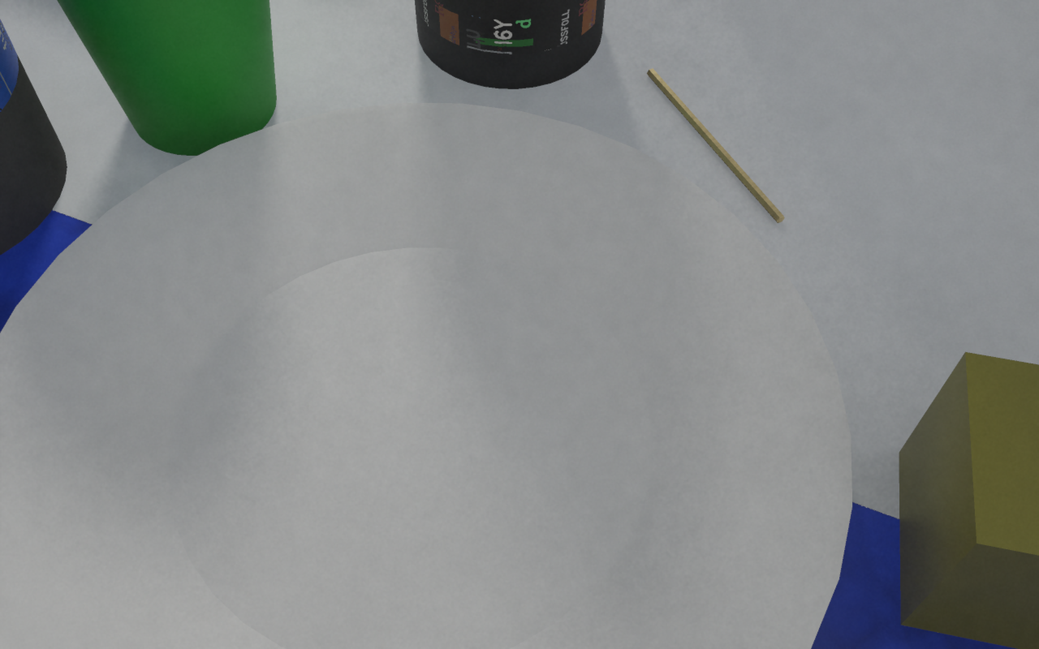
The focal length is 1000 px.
Q: Seen from the camera, which is farther off, point (505, 40) or point (804, 610)?
A: Point (505, 40).
Q: What distance separates point (919, 225) from the camera? Roughly is fine. Say it as you would aloud.
A: Thirty-one centimetres.
Q: Not the pixel distance, the real one: how far is point (238, 511) from point (316, 83)? Roughly is fine. Say it as you would aloud.
A: Sixteen centimetres.
Q: Quick one: depth of point (1021, 435)? Roughly is fine. Say it as you would aloud.
A: Twenty-one centimetres.
Q: I want to know how far point (238, 511) is from the camera. Roughly is fine. Say it as you would aloud.
A: Twenty-five centimetres.
Q: How far is point (804, 610) away from point (919, 225)? Roughly is fine. Say it as you would aloud.
A: Fifteen centimetres.
